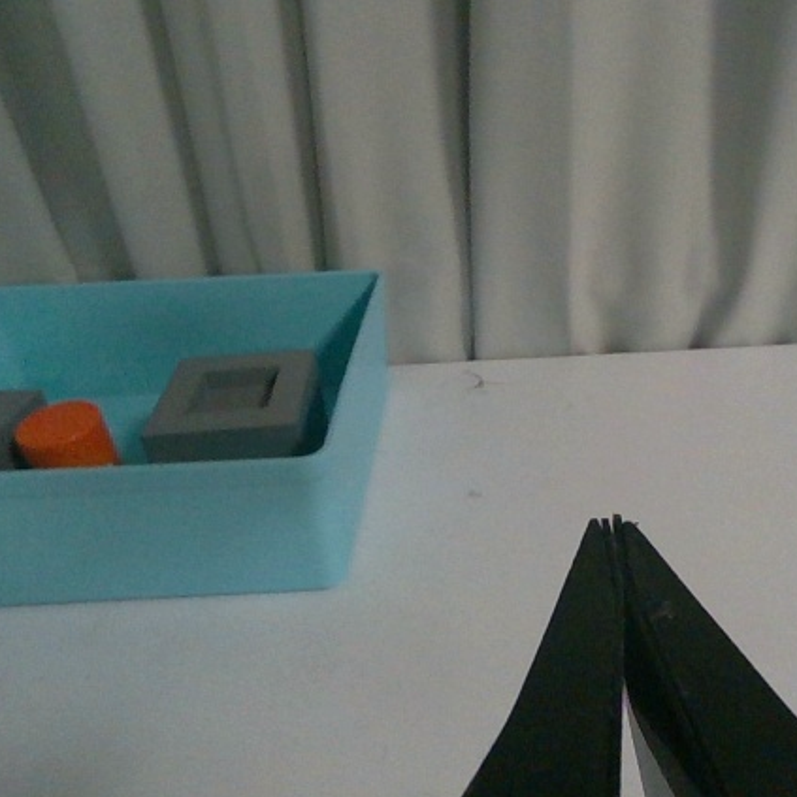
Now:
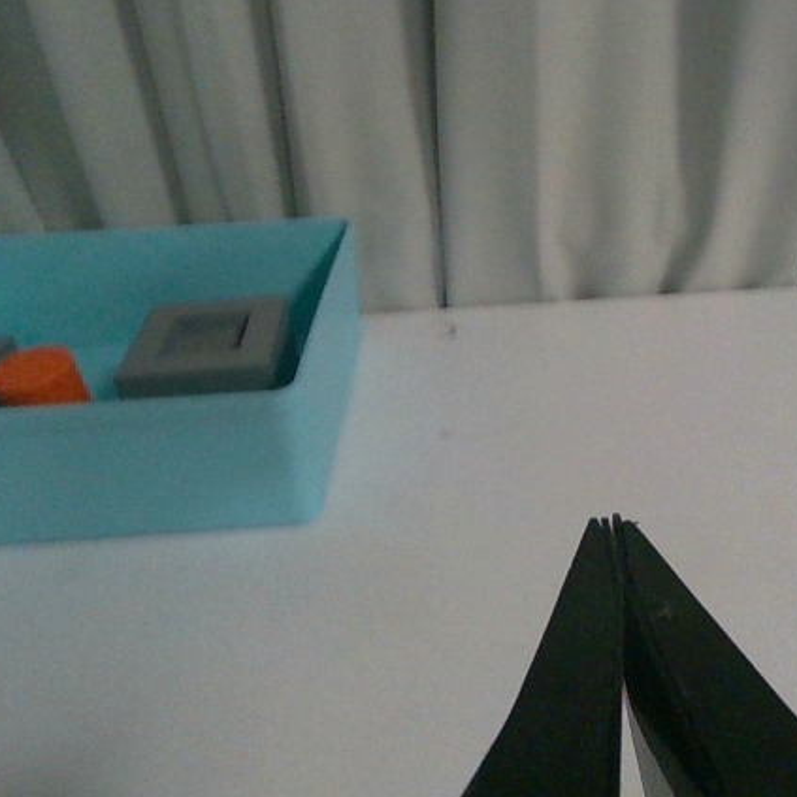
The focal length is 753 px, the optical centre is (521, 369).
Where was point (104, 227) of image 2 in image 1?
[134, 275]
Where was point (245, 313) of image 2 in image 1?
[274, 369]
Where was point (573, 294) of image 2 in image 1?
[603, 348]
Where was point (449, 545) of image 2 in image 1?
[478, 614]
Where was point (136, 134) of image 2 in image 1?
[169, 186]
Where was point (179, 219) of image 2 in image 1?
[209, 267]
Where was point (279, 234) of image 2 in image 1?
[309, 286]
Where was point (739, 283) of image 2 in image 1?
[772, 338]
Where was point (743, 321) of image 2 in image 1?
[777, 377]
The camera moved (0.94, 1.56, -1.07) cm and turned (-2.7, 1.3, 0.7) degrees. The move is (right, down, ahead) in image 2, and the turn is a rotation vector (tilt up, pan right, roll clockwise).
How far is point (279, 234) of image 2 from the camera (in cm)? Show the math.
In image 1: (309, 286)
Lens distortion: small
Without the rotation = (309, 286) rotated by (2.7, -1.3, -0.7) degrees = (288, 252)
Shift in y = 252 − 234 = 18 px
Pixels from centre = 252 − 369 = -117 px
Depth = (focal length × move down − pixels from centre × move ahead) ÷ shift = (753 × 1.56 − (-117) × (-1.07)) ÷ 18 = (1174.68 − 125.19) ÷ 18 = 1049.49 ÷ 18 = 58.3 cm
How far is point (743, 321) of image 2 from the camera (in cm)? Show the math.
In image 1: (777, 377)
Lens distortion: small
Without the rotation = (777, 377) rotated by (2.7, -1.3, -0.7) degrees = (758, 339)
Shift in y = 339 − 321 = 18 px
Pixels from centre = 339 − 369 = -30 px
Depth = (focal length × move down − pixels from centre × move ahead) ÷ shift = (753 × 1.56 − (-30) × (-1.07)) ÷ 18 = (1174.68 − 32.1) ÷ 18 = 1142.58 ÷ 18 = 63.5 cm
